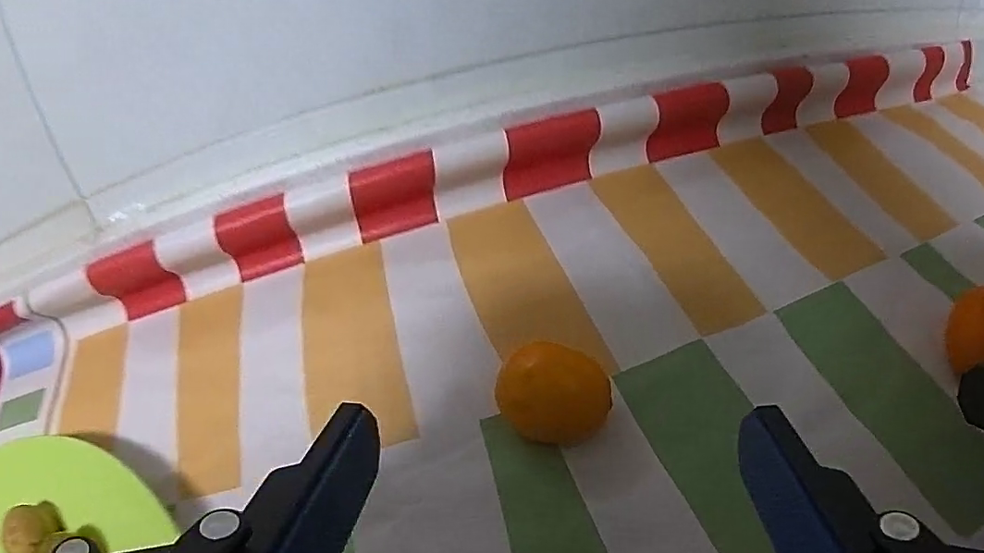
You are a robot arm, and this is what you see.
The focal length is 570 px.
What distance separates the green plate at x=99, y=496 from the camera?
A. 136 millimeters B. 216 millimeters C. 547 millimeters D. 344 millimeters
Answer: A
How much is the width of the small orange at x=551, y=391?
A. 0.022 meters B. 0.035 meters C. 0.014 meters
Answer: B
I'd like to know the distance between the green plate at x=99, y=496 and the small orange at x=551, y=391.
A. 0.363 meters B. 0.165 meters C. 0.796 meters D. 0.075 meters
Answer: B
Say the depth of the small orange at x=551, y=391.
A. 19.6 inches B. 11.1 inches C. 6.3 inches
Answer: C
